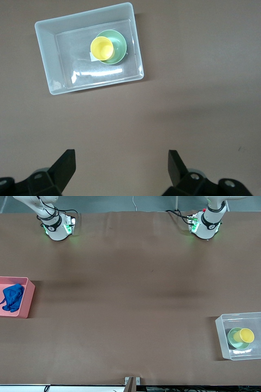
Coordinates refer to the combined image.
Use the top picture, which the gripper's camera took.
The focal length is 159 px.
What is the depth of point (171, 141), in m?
0.629
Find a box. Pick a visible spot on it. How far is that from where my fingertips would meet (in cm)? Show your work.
Where the fingertips would meet: pixel (122, 159), depth ≈ 16.4 cm
Box: pixel (48, 78), depth ≈ 53.0 cm
Forward = object depth − fingertip depth = 53.0 − 16.4 = 36.6 cm
Right of the fingertips ≈ -26.8 cm
Down from the fingertips ≈ -13.5 cm
Total distance = √(forward² + right² + down²) = √(36.6² + (-26.8)² + (-13.5)²) = 47.3 cm
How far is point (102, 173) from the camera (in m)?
0.656
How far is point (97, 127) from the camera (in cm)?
63.5
